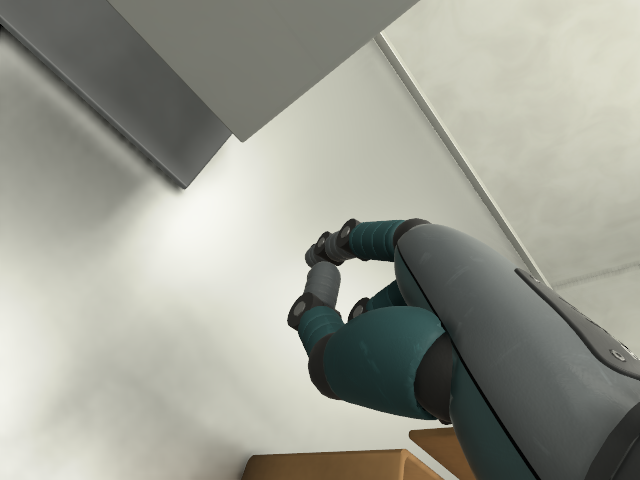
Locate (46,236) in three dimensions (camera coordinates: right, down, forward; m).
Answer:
(-0.164, -0.002, 0.233)

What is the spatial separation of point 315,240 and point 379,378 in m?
0.333

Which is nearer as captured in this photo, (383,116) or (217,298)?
(217,298)

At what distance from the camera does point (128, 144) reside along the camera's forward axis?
0.975 ft

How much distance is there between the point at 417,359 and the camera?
3.67 inches

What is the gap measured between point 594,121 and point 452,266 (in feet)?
13.164

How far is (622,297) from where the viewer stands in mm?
3973

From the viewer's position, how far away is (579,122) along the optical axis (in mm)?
3294

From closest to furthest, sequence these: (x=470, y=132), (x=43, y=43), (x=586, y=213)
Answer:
1. (x=43, y=43)
2. (x=470, y=132)
3. (x=586, y=213)

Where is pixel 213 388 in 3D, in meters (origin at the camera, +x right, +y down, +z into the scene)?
(-0.076, 0.106, 0.278)

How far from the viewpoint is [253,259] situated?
0.351 meters

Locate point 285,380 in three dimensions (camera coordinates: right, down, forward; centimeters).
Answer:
(-2.9, 11.9, 32.9)

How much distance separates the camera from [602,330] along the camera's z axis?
0.294 feet

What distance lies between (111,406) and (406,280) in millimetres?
202

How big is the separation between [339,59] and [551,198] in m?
4.277

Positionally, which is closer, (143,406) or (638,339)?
(143,406)

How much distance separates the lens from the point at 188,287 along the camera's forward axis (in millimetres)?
292

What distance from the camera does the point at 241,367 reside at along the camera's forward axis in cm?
30.1

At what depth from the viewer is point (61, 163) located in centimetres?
25.5

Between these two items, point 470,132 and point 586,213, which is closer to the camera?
point 470,132

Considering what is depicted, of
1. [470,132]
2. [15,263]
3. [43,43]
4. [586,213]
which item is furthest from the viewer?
[586,213]

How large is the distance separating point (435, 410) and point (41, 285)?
22.8 cm

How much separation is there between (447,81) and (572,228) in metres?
2.062
